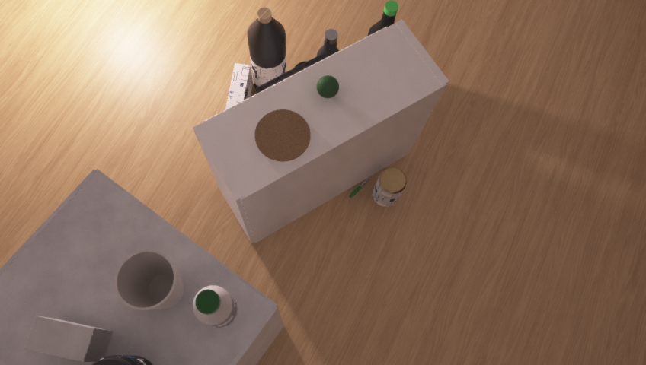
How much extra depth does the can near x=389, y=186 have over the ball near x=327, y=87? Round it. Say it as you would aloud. Twenty-six centimetres.
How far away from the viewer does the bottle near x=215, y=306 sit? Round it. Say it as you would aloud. Sixty-seven centimetres.
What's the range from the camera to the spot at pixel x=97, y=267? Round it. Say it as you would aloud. Eighty centimetres.
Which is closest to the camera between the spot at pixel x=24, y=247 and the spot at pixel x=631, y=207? The spot at pixel x=24, y=247.
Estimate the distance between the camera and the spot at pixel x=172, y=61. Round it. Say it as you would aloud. One hundred forty-six centimetres.
